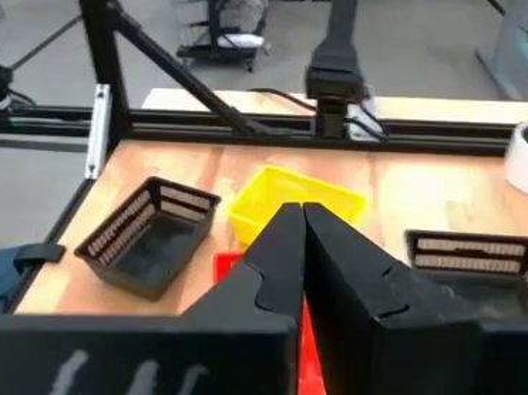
- Starting at the yellow basket at x=276, y=188 in the picture, would you move down or up to reach the black basket at x=137, y=250?
- Down.
- Horizontally in the photo, is the path from the black basket at x=137, y=250 to the yellow basket at x=276, y=188 to the right or to the left?
- Right.
- Do you think the black basket at x=137, y=250 is too wide for the gripper fingers if they open to 20 cm? Return a boolean.
- False
